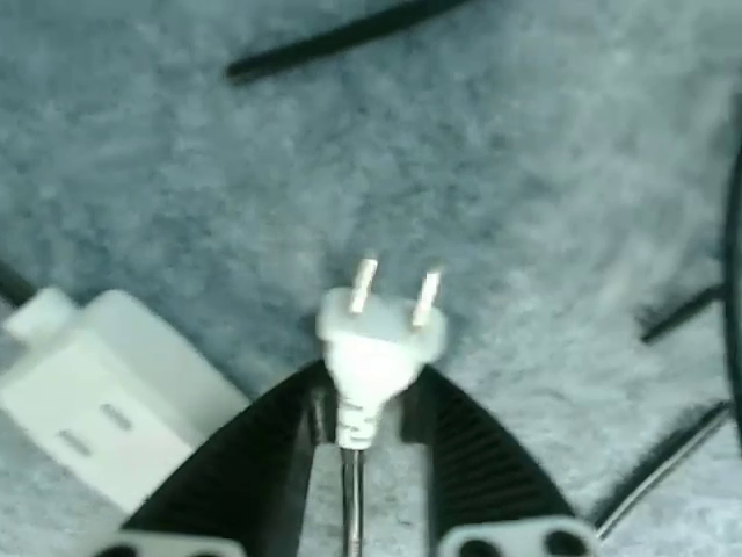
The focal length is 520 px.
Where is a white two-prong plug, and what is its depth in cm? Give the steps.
Pixel: (379, 339)
Edges: (324, 359), (444, 344)
Apparent size = √((444 - 324)² + (359 - 344)²) = 121 px
Actual size ≈ 2.4 cm
Depth = focal length × actual size / apparent size = 520 × 2.4 / 121 = 10.3 cm
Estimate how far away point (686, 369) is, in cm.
11.3
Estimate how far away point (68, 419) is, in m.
0.098
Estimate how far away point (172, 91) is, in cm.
8.7
